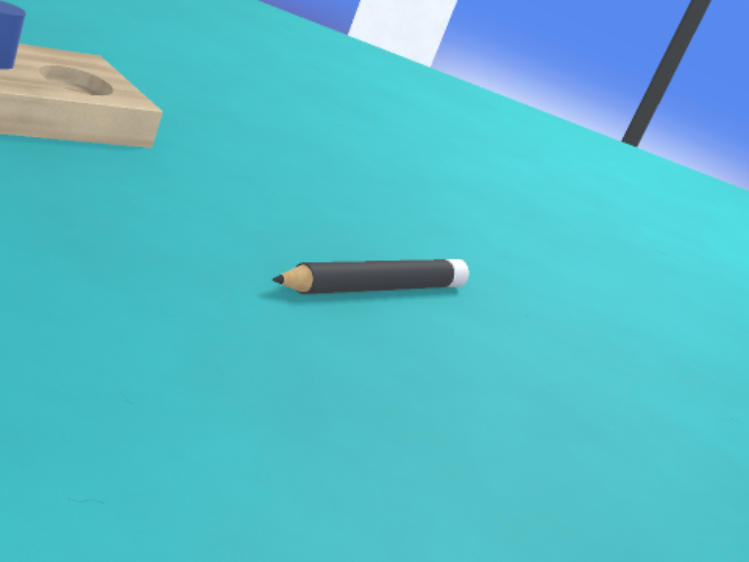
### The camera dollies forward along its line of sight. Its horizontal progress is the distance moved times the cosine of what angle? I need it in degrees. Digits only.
22

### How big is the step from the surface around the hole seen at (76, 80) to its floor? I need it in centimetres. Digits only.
0.6

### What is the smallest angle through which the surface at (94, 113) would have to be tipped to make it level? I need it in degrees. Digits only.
90

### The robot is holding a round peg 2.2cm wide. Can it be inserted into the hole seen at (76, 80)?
Yes

